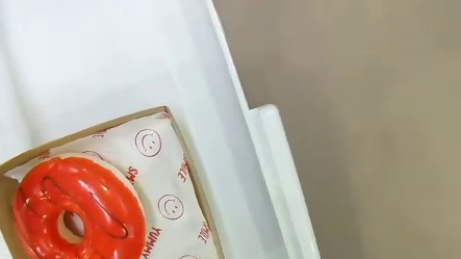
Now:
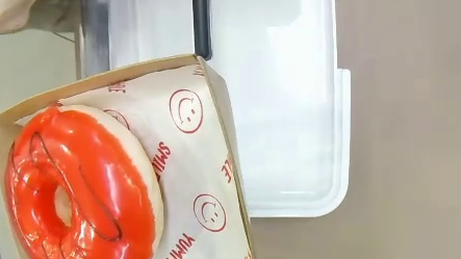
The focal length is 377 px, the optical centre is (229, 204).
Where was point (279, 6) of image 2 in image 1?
[113, 28]
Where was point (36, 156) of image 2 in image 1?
moved
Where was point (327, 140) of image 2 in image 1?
[276, 243]
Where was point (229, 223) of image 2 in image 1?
moved
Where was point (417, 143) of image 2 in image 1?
[441, 188]
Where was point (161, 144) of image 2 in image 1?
moved
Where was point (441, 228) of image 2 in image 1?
out of view
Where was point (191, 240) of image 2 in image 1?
moved
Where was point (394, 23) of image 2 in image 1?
out of view
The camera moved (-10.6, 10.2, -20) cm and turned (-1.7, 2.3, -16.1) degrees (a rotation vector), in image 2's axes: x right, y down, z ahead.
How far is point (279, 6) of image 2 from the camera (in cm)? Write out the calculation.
In image 1: (113, 28)
Lens distortion: too large to triangulate
Depth ≈ 40.4 cm
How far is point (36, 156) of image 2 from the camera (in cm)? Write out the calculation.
In image 1: it moved, so can't triangulate
Depth ≈ 14.6 cm
